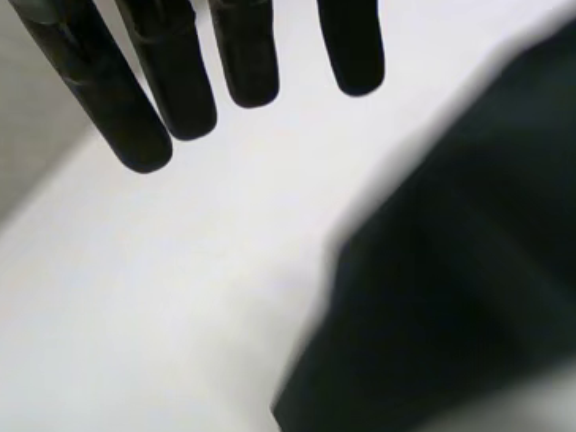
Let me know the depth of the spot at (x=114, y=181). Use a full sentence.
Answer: In camera coordinates, the spot at (x=114, y=181) has a depth of 58.8cm.
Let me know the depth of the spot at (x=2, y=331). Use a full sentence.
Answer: In camera coordinates, the spot at (x=2, y=331) has a depth of 52.6cm.
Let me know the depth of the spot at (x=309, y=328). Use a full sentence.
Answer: In camera coordinates, the spot at (x=309, y=328) has a depth of 32.3cm.
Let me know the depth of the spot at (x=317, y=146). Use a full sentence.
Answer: In camera coordinates, the spot at (x=317, y=146) has a depth of 42.7cm.
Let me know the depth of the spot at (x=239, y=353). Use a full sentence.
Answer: In camera coordinates, the spot at (x=239, y=353) has a depth of 34.0cm.
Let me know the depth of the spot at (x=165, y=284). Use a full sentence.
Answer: In camera coordinates, the spot at (x=165, y=284) has a depth of 43.0cm.
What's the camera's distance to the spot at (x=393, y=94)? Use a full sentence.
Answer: The spot at (x=393, y=94) lies at roughly 41.5cm from the camera.
